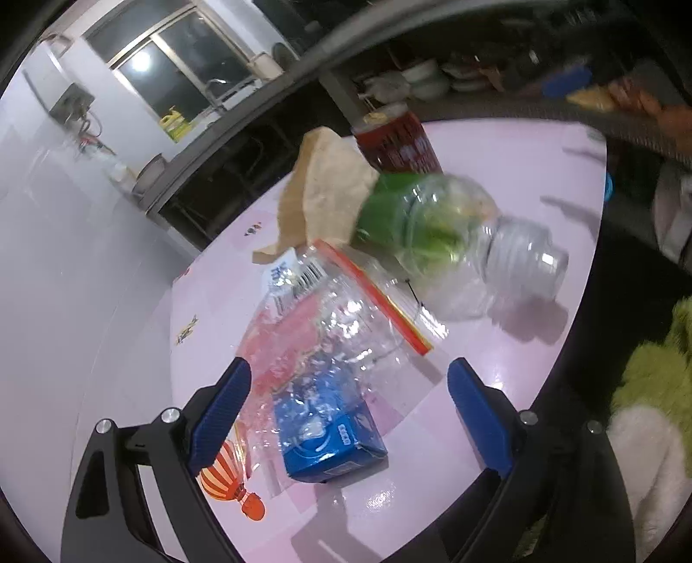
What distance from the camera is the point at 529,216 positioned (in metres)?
0.166

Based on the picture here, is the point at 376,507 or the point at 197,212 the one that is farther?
the point at 197,212

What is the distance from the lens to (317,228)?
224 mm

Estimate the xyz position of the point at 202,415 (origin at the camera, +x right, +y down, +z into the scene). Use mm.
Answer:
(-46, 40, 70)

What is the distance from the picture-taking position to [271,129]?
129.3 centimetres

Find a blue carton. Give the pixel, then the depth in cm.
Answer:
[333,438], 11.5 cm

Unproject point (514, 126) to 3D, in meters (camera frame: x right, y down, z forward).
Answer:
(0.218, -0.213, 0.245)

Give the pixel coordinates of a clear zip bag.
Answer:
(346, 321)

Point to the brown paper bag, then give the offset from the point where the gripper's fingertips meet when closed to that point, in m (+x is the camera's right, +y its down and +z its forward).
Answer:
[329, 191], offset (-0.014, -0.119, 0.084)

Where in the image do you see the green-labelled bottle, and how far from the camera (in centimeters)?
(437, 225), 14.2 centimeters

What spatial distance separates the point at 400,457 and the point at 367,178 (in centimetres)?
18.9

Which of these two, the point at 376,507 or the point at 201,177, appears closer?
the point at 376,507

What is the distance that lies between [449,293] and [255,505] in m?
0.210

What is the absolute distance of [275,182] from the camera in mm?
1492

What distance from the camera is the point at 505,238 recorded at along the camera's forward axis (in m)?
0.109

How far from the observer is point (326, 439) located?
11.6 centimetres

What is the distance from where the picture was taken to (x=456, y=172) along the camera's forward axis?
0.250 meters

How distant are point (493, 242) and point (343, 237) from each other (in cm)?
11.8

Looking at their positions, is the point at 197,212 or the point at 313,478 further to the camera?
the point at 197,212

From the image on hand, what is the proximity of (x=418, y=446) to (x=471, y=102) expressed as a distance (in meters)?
0.911

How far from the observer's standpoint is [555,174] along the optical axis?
0.169 metres
